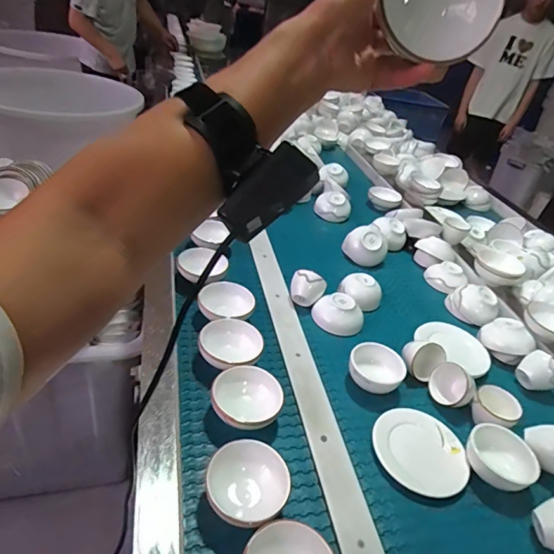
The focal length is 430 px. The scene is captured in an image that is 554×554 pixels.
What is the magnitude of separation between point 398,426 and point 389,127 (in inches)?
62.81

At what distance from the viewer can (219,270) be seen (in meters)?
0.902

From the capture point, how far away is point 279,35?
0.327 metres

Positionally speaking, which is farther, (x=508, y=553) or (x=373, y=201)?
(x=373, y=201)

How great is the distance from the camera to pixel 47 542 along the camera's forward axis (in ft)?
3.803

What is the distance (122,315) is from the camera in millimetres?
1025

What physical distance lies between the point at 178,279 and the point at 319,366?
1.068 ft

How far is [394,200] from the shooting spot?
1379mm

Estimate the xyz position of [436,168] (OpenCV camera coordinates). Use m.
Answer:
(0.616, -0.418, 1.664)

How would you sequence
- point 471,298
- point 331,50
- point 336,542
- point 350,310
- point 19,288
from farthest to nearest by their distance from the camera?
point 471,298 > point 350,310 > point 336,542 > point 331,50 > point 19,288

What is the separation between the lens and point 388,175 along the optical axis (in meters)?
1.573

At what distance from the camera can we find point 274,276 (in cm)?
98.1

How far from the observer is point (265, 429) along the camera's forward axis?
65.6 cm

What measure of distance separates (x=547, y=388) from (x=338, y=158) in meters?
1.313

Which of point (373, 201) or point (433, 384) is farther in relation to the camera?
point (373, 201)

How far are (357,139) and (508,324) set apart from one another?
1.116 meters

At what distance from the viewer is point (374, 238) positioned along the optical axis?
1075 millimetres

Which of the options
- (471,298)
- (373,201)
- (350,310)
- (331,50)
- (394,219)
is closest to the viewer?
(331,50)

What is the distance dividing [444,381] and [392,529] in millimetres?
315

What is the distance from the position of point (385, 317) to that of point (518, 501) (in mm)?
407

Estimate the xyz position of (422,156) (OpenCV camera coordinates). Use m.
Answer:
(0.597, -0.493, 1.767)

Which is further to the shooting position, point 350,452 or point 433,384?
point 433,384

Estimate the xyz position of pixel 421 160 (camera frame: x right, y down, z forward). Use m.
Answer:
(0.575, -0.464, 1.717)
